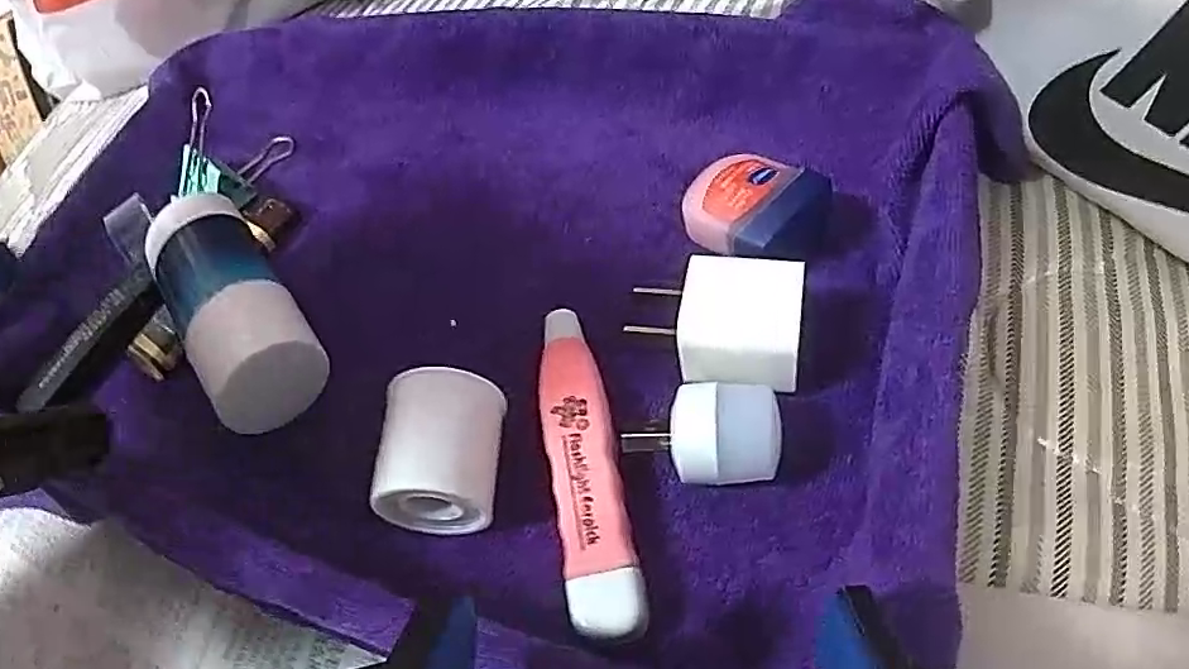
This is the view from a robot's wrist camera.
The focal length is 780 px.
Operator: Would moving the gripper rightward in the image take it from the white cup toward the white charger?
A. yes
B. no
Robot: A
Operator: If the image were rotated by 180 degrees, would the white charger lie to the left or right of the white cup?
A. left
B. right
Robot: A
